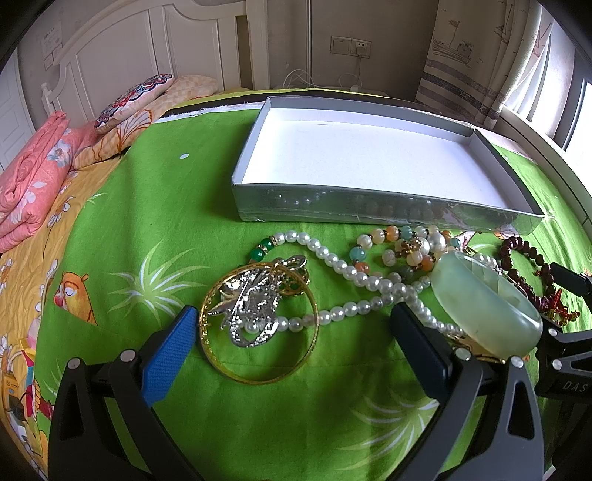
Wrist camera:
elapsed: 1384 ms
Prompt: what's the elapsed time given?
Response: 1384 ms

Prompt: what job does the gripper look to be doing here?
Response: probably putting jewellery in the box

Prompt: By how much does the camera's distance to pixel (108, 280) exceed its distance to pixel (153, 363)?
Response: Approximately 6.1 cm.

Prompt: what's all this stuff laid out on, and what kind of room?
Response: green patterned cloth, in a bedroom

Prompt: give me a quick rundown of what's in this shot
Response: Black gripper fingers reach over a green cloth holding bead strings, a gold bangle, a silver ornament, a pale green bangle-like piece and a shallow box with a white interior, with a bed behind.

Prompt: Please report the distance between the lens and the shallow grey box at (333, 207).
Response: Approximately 13.7 cm.

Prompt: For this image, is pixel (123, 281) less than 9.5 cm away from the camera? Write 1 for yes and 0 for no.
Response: 0

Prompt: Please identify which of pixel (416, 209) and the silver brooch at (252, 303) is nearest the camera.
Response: The silver brooch at (252, 303).

